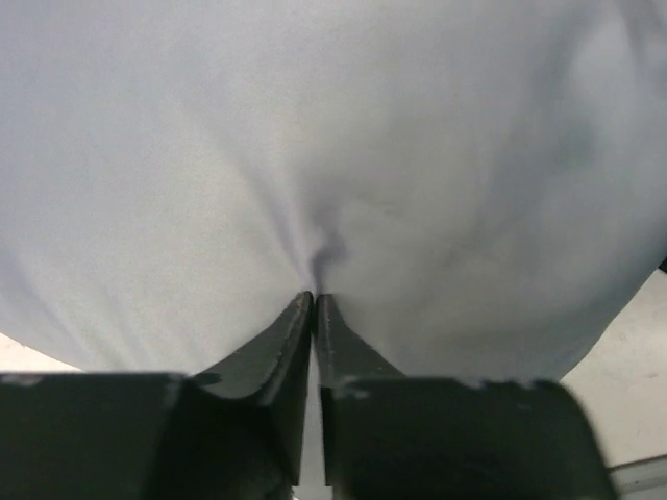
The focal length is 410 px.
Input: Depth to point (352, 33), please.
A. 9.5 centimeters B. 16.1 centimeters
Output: B. 16.1 centimeters
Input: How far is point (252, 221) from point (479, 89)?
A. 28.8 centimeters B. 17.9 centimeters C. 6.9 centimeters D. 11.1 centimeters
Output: D. 11.1 centimeters
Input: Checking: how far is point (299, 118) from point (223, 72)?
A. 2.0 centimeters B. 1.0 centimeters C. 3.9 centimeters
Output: C. 3.9 centimeters
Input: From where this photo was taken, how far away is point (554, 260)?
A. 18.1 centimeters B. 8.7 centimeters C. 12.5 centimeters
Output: A. 18.1 centimeters
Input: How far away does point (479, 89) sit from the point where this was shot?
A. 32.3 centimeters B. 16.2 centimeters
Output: B. 16.2 centimeters
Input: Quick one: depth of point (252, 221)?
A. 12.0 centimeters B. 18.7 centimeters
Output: B. 18.7 centimeters
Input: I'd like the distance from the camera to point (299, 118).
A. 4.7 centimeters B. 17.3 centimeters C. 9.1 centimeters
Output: B. 17.3 centimeters
